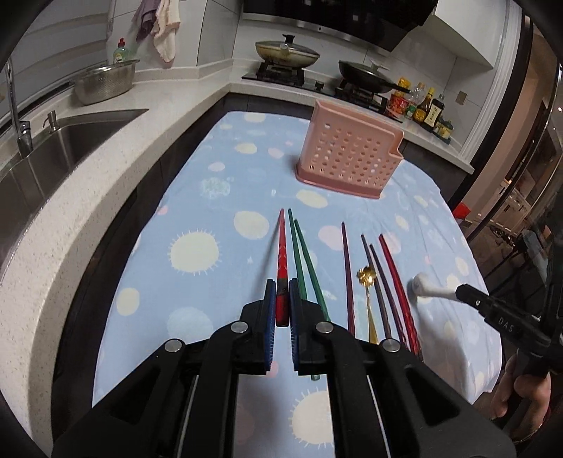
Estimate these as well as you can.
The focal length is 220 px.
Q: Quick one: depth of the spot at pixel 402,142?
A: 81.6 cm
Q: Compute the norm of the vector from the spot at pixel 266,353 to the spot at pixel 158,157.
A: 36.5 cm
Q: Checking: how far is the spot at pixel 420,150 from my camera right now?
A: 82.6 cm
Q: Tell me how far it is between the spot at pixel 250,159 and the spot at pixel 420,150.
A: 86.6 cm
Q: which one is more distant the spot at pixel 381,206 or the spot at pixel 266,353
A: the spot at pixel 381,206
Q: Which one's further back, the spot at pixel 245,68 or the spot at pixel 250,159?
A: the spot at pixel 245,68
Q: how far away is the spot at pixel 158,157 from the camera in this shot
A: 31.5 cm
